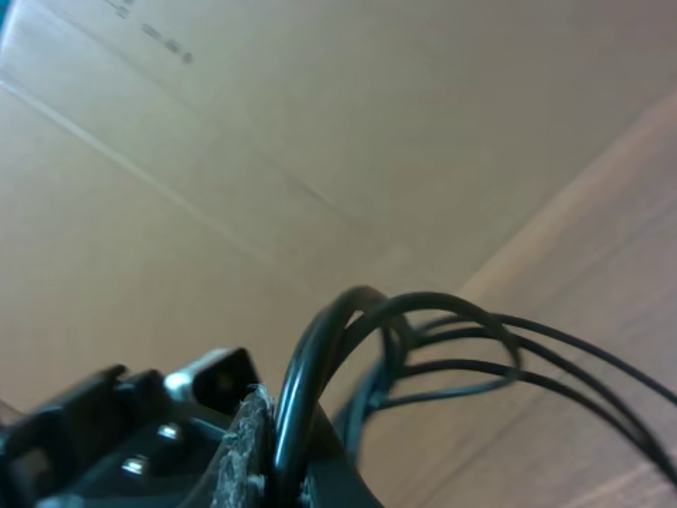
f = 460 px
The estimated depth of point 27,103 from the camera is 63.7 cm.
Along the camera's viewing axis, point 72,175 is 68.6 cm out.
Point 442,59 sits 58.6 cm from the camera.
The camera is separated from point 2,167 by 68.9 cm.
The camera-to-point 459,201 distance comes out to 66.9 cm.
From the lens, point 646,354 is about 40.9 cm away.
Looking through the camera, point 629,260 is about 48.2 cm away.
